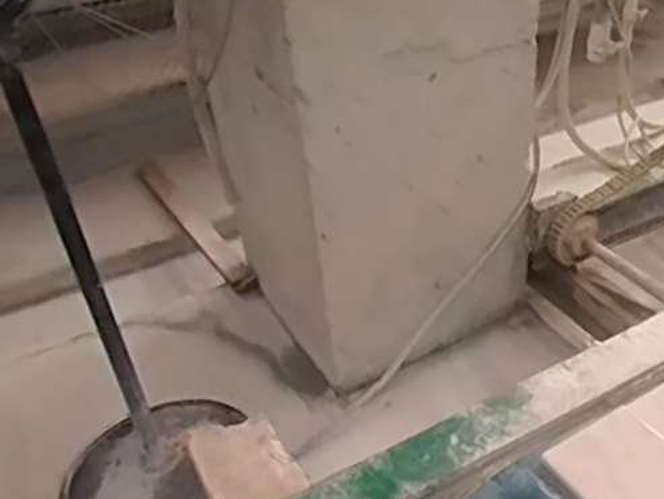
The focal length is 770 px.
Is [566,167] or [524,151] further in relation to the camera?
[566,167]

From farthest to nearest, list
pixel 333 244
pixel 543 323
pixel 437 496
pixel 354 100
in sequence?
pixel 543 323
pixel 333 244
pixel 354 100
pixel 437 496

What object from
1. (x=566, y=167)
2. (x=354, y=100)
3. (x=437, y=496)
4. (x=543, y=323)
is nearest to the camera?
(x=437, y=496)

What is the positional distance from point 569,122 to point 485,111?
1264 mm

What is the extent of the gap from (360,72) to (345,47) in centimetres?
5.6

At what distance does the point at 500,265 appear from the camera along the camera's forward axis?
5.886 feet

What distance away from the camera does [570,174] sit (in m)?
2.53

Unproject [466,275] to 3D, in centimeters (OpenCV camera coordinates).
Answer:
(30.8, 5.9, 173.6)

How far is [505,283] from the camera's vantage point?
6.056ft

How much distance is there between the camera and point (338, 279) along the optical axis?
1.62m

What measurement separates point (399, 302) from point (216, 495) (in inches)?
36.44

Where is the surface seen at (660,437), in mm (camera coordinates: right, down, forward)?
(293, 168, 658)

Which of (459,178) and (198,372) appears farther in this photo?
(198,372)

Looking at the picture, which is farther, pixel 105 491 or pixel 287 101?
pixel 105 491

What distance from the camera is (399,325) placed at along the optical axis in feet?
5.55

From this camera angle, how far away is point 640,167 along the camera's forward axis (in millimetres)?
1669

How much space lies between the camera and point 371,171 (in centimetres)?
151.7

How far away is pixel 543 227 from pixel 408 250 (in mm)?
326

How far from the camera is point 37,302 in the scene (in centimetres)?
227.0

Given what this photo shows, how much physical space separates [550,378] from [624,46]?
5.978 ft

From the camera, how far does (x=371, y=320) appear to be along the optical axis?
5.555 feet

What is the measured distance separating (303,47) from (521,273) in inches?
33.40

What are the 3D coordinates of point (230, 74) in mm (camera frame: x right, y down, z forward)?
(-189, -337, 1529)
